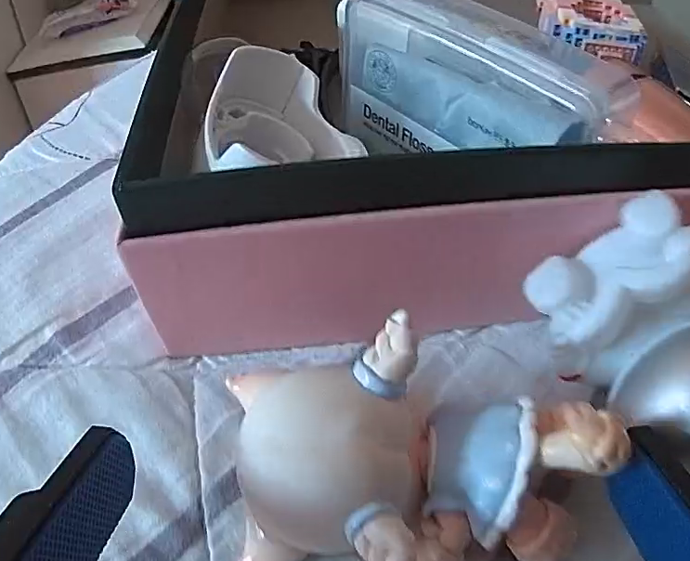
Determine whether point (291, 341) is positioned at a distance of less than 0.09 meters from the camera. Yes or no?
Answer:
no
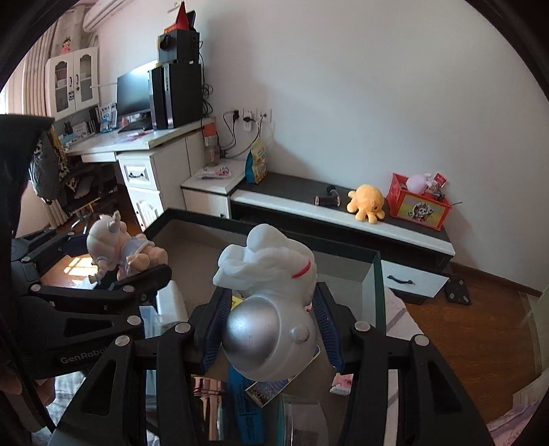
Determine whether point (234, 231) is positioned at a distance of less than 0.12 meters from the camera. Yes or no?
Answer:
no
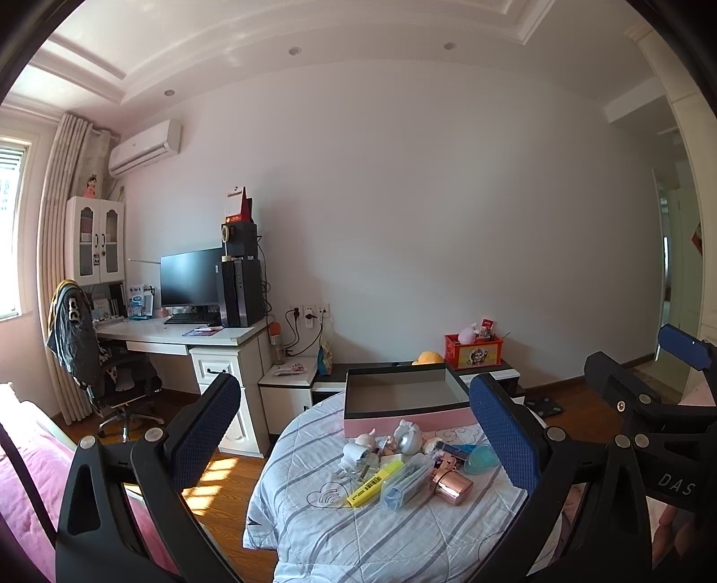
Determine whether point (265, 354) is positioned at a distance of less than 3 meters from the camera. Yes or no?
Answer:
yes
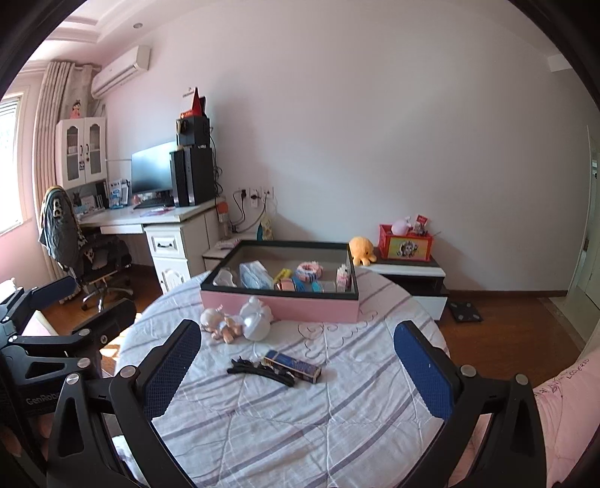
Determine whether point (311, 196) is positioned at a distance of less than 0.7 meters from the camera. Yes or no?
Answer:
no
